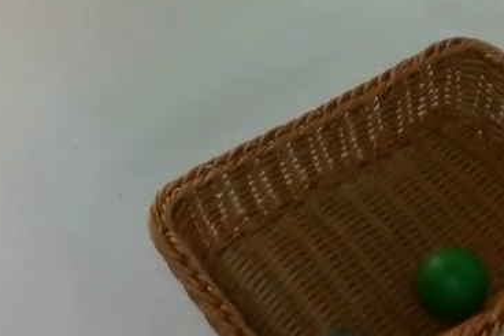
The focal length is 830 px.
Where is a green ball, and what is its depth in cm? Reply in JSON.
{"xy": [452, 283], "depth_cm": 51.2}
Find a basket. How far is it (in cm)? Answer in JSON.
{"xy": [297, 237], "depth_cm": 56.5}
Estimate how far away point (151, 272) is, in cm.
55.2
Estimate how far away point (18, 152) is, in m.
0.599
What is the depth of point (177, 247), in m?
0.497
